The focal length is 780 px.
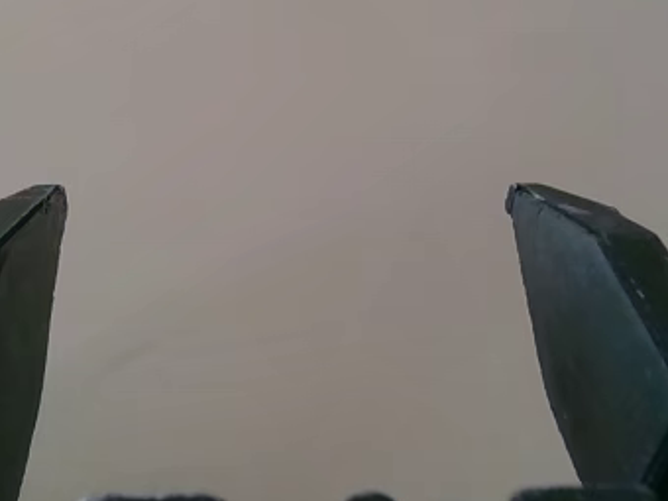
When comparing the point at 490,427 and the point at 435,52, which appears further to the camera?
the point at 435,52

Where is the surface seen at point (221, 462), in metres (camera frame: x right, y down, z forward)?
(-0.030, 0.055, 0.205)

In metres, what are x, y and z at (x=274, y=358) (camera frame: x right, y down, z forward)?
(-0.018, 0.031, 0.227)

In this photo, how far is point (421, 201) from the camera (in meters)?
0.27

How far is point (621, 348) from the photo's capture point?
0.10 meters

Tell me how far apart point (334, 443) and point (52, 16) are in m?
0.26

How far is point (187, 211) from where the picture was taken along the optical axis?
266mm

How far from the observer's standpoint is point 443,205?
26.8 cm

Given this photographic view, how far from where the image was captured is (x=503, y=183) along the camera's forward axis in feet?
0.90

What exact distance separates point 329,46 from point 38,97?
0.418 feet

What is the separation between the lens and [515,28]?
13.33 inches

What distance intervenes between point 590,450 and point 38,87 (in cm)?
28.1

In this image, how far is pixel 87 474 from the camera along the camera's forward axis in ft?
0.66

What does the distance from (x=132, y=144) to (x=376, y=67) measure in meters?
0.11

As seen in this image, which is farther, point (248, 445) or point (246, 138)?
point (246, 138)

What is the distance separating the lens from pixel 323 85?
314 mm

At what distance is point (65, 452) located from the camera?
0.676ft

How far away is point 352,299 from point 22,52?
0.20 m

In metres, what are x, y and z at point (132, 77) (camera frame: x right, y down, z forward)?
(-0.086, -0.074, 0.319)

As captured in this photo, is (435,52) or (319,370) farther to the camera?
(435,52)
